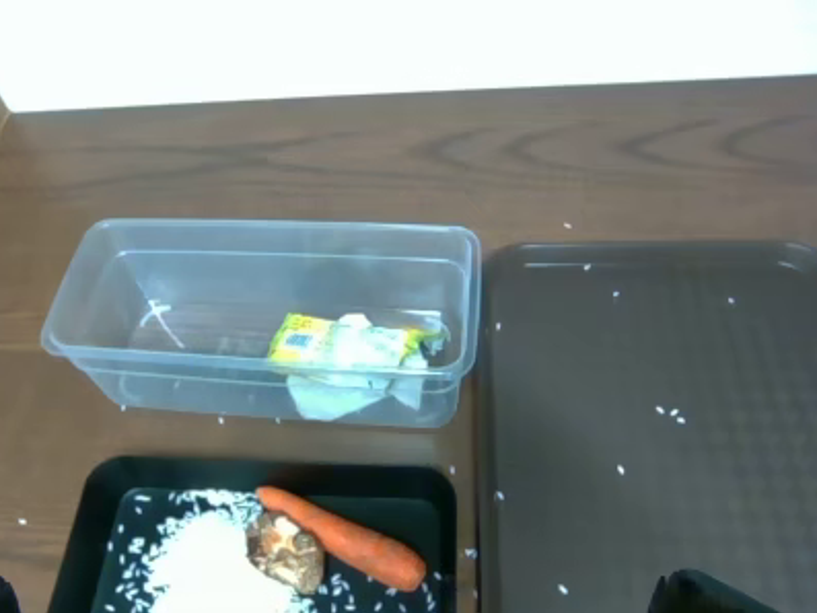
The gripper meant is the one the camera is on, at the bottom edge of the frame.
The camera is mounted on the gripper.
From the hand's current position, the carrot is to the right.
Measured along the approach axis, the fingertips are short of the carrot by 288 millimeters.
